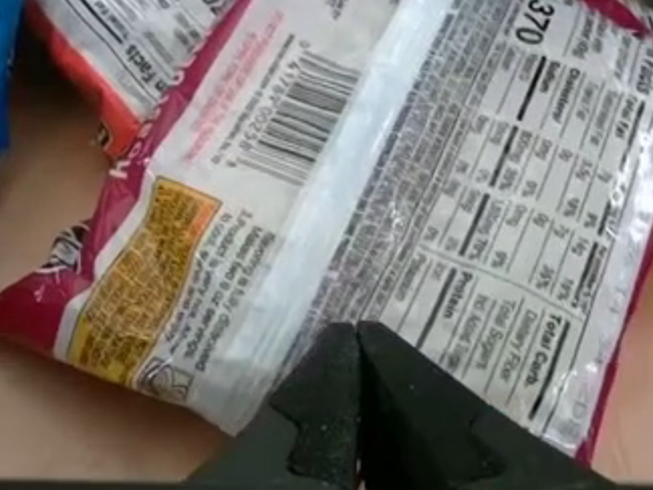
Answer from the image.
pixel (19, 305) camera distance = 4.5 inches
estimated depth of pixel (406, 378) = 3.3 inches
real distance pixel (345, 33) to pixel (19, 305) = 3.3 inches
